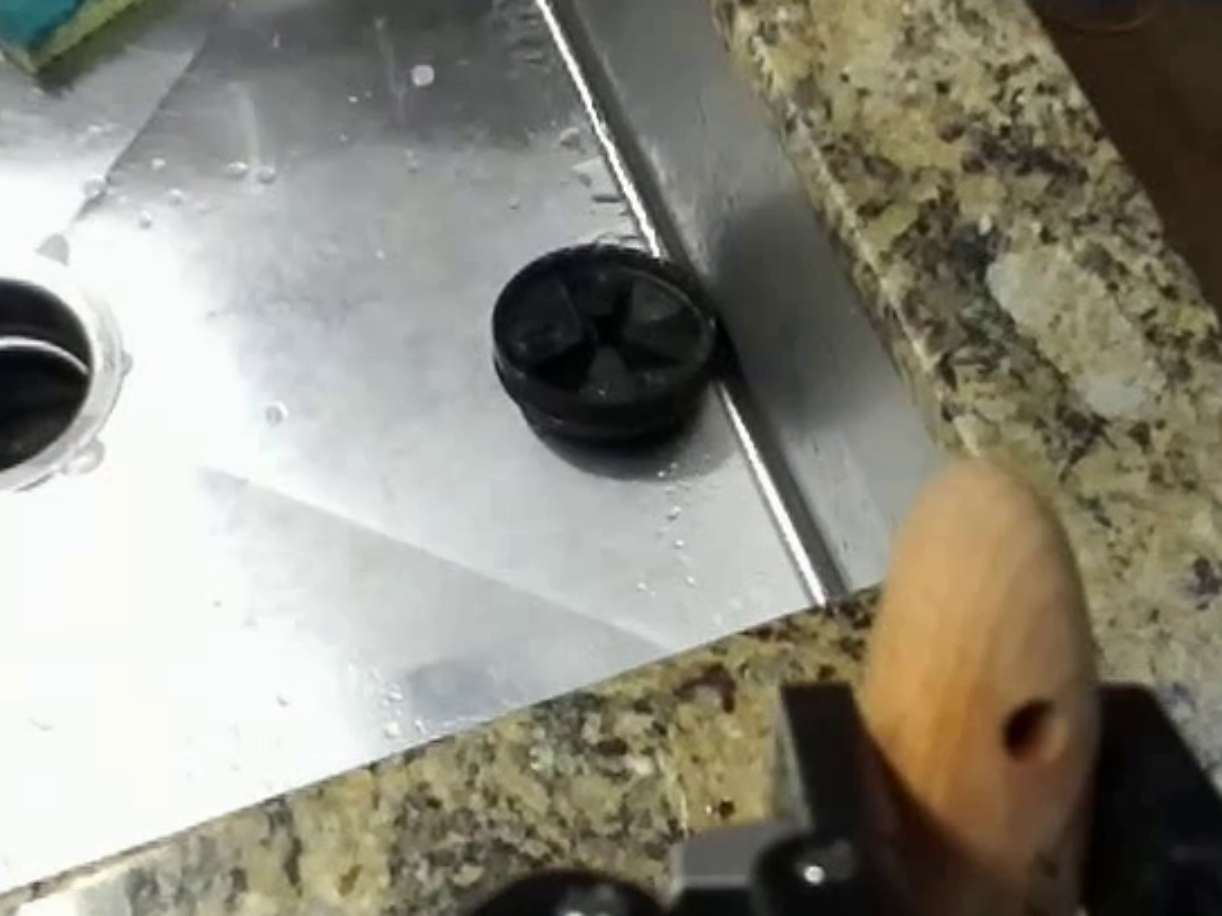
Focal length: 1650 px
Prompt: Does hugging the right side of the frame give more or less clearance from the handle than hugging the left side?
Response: less

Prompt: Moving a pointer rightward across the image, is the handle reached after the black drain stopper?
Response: yes

